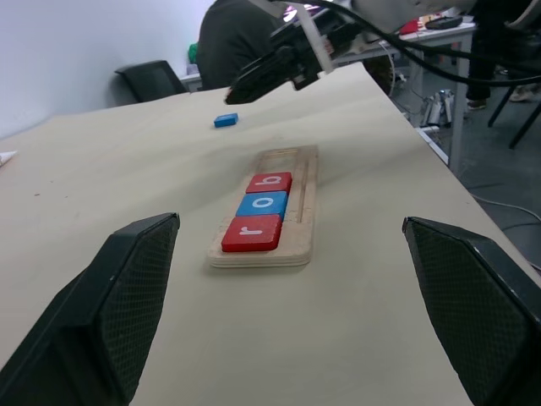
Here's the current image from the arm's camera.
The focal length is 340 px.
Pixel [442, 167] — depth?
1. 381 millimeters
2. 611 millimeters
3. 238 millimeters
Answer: 3.
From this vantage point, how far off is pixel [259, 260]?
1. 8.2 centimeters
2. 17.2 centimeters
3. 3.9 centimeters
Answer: 2.
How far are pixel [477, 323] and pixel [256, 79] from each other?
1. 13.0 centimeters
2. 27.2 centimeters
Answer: 2.
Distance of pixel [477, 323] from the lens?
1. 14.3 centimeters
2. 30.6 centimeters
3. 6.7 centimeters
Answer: 3.
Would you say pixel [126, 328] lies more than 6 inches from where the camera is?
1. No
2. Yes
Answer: 1.
